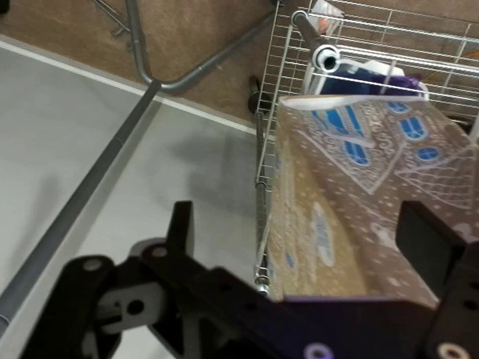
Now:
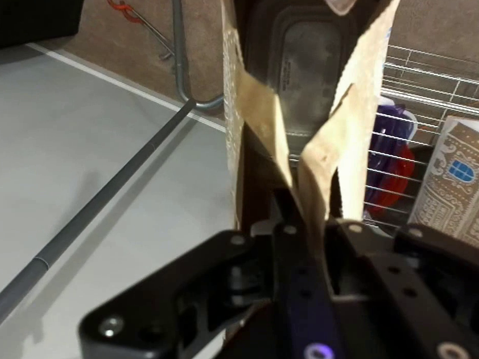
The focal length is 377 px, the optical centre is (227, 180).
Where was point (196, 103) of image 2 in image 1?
[161, 84]
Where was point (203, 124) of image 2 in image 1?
[170, 107]
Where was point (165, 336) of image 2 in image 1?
on the gripper
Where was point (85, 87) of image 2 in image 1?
[27, 74]
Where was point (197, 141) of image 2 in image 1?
[167, 127]
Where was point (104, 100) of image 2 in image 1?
[52, 88]
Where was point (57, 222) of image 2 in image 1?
[15, 246]
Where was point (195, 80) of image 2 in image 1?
[154, 57]
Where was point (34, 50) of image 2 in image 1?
out of view
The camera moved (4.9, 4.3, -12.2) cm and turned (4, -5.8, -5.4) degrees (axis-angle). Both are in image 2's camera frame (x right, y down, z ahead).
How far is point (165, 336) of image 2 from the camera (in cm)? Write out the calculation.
Match in image 1: it moves with the camera, so can't triangulate
Depth by eye ≈ 8.7 cm
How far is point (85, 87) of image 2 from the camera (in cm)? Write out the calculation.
Match in image 1: (27, 74)
Lens distortion: small
With the camera's turn undone = (27, 74) rotated by (-4, 5.8, 5.4) degrees = (85, 91)
Parallax in y = 91 - 87 = 4 px, too small to triangulate
Depth by eye ≈ 149.4 cm
